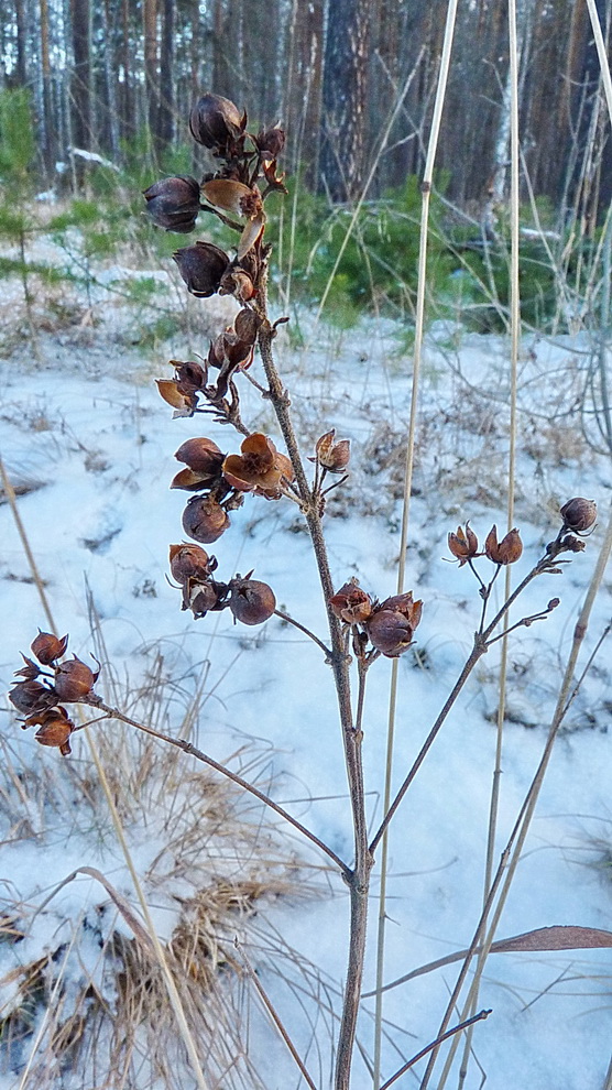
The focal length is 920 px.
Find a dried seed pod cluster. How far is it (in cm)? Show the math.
Pixel: (228, 348)
Endpoints: (219, 97), (237, 617)
Span in the image = sqrt((237 - 219)**2 + (617 - 97)**2) = 520 px
Real span ~ 5.6 cm
Depth = focal length * real span / span in the image = 920 * 5.6 / 520 = 9.9 cm
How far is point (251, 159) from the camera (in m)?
0.099
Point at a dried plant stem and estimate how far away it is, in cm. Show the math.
Pixel: (456, 690)
Endpoints: (370, 849), (558, 538)
Span in the image = sqrt((558 - 370)**2 + (849 - 538)**2) = 363 px
Real span ~ 4.9 cm
Depth = focal length * real span / span in the image = 920 * 4.9 / 363 = 12.4 cm
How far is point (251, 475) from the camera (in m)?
0.100
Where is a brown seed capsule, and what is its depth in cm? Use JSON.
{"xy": [258, 468], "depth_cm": 10.0}
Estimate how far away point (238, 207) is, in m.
0.095
